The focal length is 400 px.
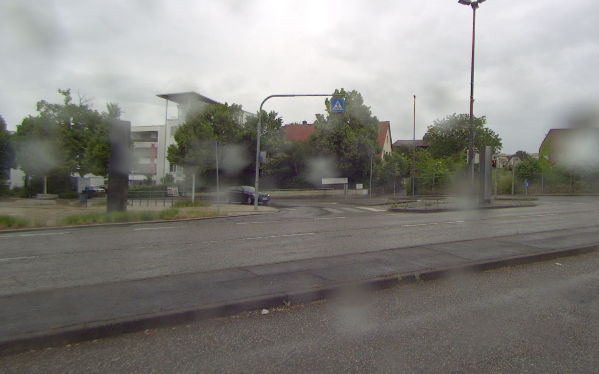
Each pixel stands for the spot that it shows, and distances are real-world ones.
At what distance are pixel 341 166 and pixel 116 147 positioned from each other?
27391 millimetres

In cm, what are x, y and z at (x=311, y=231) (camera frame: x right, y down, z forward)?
(31, 107, 1016)

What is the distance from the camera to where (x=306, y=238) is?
8.88 m

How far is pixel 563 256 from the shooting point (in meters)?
7.21

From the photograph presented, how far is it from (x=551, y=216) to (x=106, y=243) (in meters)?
14.1

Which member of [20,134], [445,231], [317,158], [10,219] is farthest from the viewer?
[20,134]

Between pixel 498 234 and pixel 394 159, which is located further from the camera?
pixel 394 159

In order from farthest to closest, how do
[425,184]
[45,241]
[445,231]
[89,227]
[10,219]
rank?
1. [425,184]
2. [10,219]
3. [89,227]
4. [445,231]
5. [45,241]

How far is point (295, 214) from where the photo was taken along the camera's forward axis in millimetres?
15154

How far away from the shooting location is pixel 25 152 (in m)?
34.5

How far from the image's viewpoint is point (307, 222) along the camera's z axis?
39.2 feet

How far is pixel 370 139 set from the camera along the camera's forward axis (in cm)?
4208

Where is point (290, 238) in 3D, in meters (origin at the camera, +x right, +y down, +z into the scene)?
(-0.19, 1.12, 9.17)

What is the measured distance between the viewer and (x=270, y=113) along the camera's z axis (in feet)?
219

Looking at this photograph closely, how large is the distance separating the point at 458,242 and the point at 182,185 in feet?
159

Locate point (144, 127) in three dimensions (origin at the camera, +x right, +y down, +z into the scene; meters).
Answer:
(-30.14, -11.16, 78.70)

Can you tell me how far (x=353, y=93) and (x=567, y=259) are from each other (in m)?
38.4

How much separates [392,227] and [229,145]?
40.3 metres

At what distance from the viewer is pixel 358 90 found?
142 feet

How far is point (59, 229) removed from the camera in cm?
1064

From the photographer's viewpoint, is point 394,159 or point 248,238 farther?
point 394,159

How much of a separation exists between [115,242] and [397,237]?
6.12m

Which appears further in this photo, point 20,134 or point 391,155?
point 20,134
